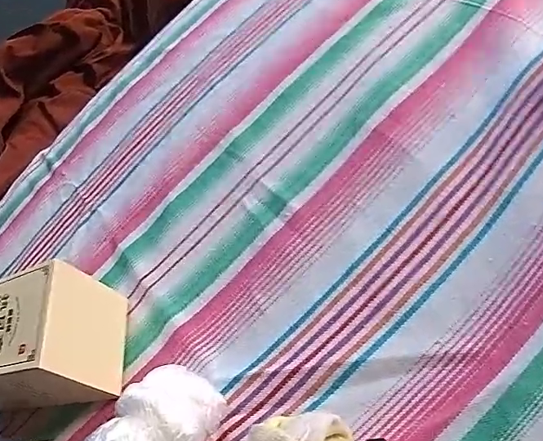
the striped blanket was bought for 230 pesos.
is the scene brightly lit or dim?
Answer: brightly lit
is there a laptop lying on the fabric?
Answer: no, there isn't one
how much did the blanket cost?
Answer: 230 pesos
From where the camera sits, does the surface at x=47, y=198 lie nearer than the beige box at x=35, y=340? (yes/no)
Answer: No.
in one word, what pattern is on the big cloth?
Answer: striped
